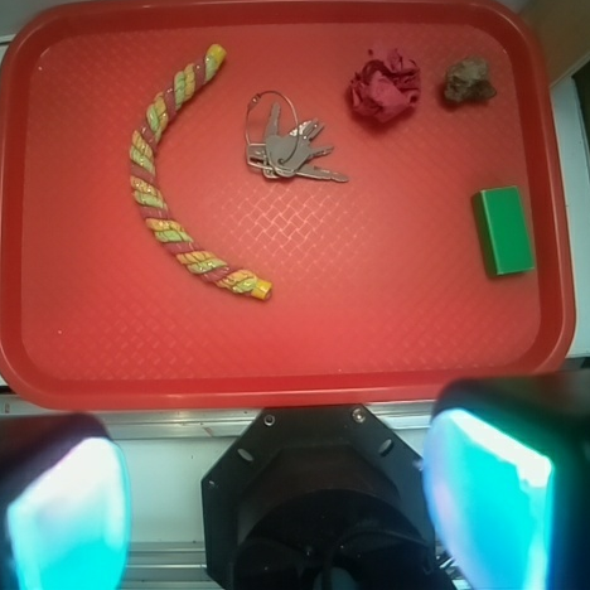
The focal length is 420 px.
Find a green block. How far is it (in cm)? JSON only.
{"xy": [503, 231], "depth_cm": 28.8}
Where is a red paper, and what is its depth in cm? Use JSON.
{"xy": [387, 87], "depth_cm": 27.2}
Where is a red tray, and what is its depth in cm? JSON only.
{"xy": [279, 364], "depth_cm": 29.1}
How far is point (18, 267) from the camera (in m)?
0.289
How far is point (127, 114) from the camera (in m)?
0.302
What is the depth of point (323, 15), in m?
0.309
